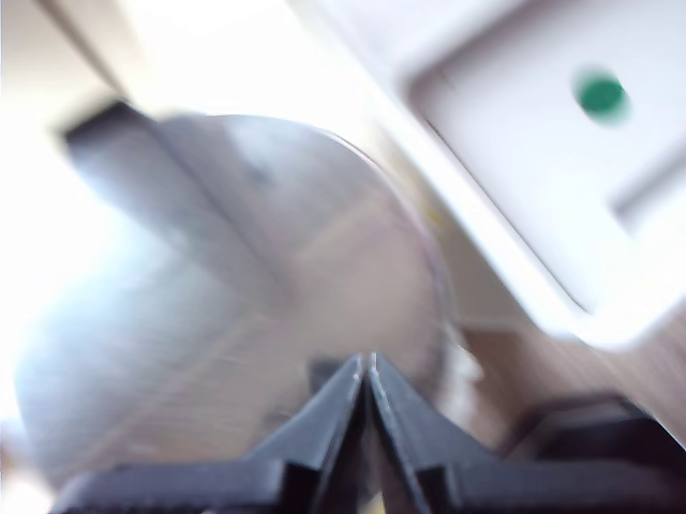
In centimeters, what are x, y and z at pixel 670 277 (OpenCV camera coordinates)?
(19.4, 0.7, 30.1)

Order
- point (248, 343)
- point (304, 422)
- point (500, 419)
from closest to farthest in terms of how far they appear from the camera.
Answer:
point (304, 422)
point (248, 343)
point (500, 419)

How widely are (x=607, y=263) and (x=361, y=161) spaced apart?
6.56 inches

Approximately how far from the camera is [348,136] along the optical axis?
0.344m

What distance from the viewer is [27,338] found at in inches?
11.69

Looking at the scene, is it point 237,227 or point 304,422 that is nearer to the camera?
point 304,422

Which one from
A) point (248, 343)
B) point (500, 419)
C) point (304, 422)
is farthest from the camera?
point (500, 419)

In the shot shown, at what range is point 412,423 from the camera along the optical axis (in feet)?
0.301

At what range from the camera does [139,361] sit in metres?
0.294

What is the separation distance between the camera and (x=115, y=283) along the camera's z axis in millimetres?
303

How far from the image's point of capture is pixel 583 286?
0.302 m

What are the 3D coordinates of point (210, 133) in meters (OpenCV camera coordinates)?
(-0.095, -0.088, 0.322)

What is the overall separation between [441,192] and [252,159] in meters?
0.125

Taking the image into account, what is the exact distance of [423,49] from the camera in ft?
1.048

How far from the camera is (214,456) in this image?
28.3cm

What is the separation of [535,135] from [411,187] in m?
0.087

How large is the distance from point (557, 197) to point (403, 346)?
0.137 meters

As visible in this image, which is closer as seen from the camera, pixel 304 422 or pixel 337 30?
pixel 304 422

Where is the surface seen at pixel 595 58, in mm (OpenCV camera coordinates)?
(162, -141, 329)

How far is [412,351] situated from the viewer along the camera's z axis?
296mm

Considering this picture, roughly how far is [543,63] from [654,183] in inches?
4.20

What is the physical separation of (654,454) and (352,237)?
0.751 m
